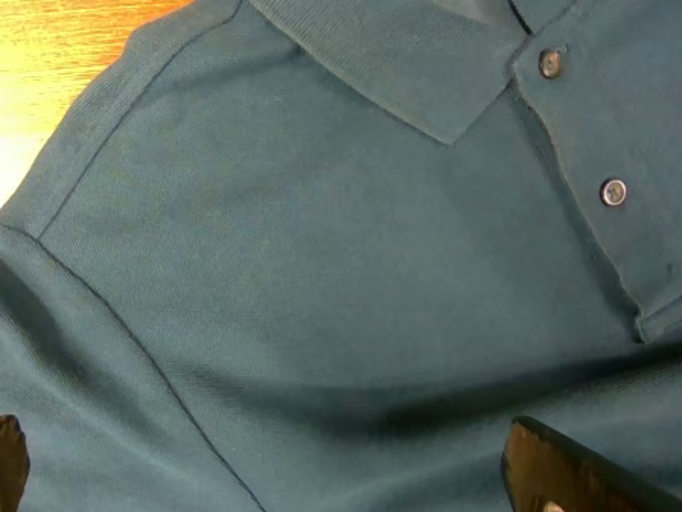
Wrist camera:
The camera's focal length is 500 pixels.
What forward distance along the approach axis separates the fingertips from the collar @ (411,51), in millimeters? 131 millimeters
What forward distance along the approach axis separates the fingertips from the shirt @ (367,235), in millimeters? 112 millimeters
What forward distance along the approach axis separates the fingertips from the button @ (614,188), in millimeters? 109 millimeters
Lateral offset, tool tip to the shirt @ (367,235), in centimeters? Right by 4.0 centimeters
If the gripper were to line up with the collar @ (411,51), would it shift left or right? Right
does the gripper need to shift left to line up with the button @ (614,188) Nope
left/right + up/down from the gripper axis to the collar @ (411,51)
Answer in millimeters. Right by 54 millimeters; up by 63 millimeters
